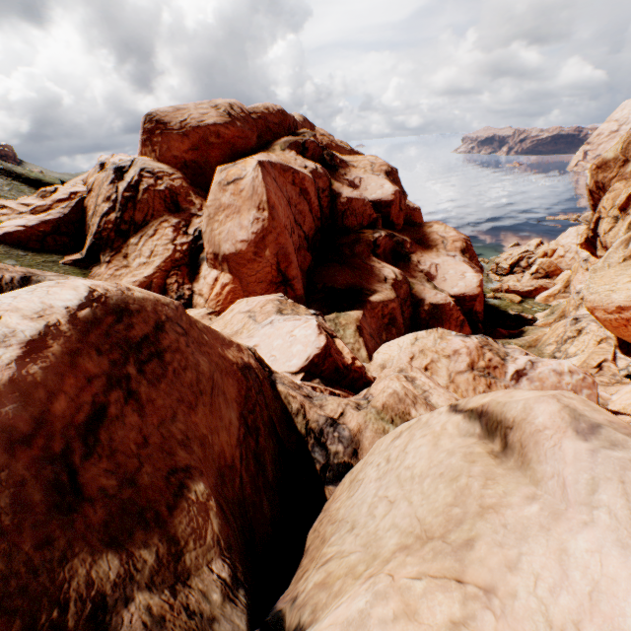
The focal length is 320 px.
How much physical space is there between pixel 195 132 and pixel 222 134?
2.74 metres

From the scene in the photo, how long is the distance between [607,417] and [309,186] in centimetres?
3429

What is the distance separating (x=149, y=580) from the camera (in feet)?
4.12

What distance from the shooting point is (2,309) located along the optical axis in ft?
5.40

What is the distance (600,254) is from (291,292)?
2887 centimetres

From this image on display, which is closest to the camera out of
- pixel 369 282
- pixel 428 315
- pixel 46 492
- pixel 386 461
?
pixel 46 492

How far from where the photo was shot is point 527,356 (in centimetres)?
1908

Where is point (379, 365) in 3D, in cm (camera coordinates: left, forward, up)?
(-412, 2045, -323)

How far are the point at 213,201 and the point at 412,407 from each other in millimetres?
28638

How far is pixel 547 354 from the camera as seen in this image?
28.8m

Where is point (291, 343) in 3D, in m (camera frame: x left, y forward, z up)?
(1.18, 15.46, -1.38)

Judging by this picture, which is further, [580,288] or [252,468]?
[580,288]

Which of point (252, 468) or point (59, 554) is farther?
point (252, 468)

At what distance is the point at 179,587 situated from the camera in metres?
1.32

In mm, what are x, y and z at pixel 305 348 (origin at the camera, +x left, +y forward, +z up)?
(487, 14828, -1552)

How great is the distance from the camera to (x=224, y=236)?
1049 inches

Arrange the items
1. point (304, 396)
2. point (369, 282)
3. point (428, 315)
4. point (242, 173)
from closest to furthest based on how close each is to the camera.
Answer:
point (304, 396)
point (242, 173)
point (369, 282)
point (428, 315)

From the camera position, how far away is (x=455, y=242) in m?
41.2

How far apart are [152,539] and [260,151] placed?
42.6 metres

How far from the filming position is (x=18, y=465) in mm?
1151

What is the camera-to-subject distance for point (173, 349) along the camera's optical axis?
2.39m

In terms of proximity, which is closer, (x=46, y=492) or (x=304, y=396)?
(x=46, y=492)

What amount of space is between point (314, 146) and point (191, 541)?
44451 millimetres
